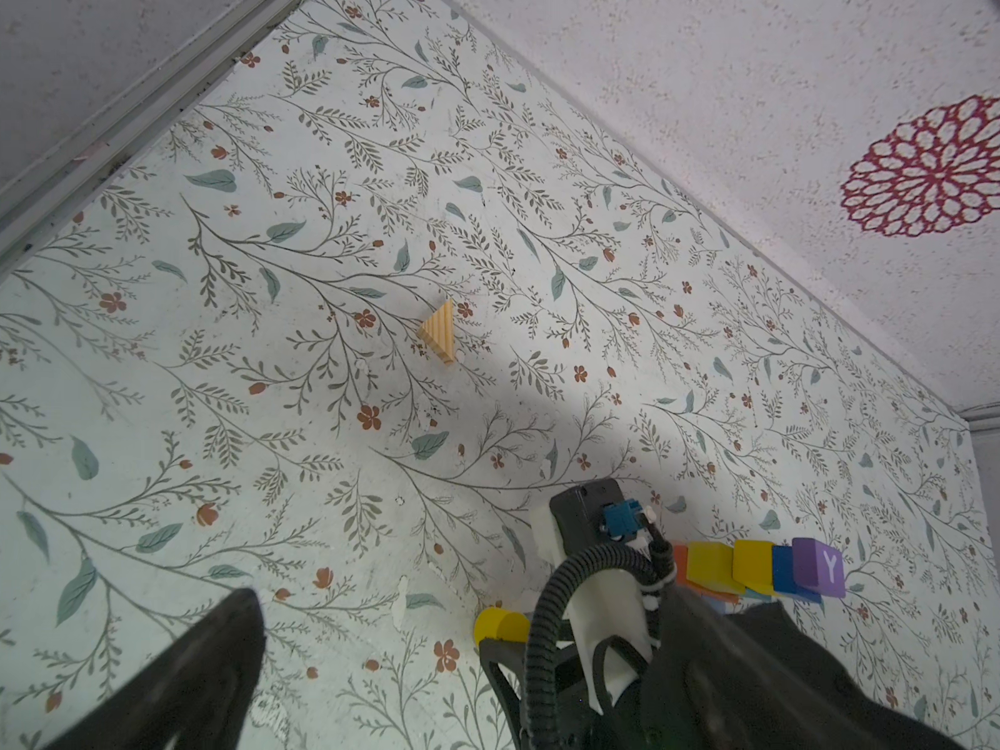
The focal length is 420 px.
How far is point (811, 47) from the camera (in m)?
0.451
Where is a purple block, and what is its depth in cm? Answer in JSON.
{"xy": [819, 567], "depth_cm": 28.3}
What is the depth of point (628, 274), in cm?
48.0
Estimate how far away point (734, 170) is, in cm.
57.5
